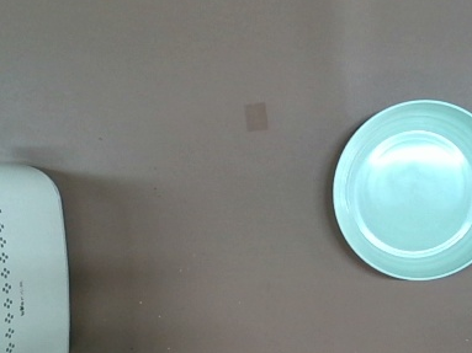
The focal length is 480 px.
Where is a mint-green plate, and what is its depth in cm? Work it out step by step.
Position in the image: (420, 190)
Edge pixels: (393, 105), (449, 273)
Size in pixels = sqrt((449 - 393)^2 + (273 - 105)^2) = 177 px
True size ≈ 19.9 cm
Depth = focal length * true size / size in pixels = 480 * 19.9 / 177 = 54.0 cm
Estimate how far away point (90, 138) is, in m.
0.534
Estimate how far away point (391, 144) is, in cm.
53.4
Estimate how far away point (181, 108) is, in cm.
53.2
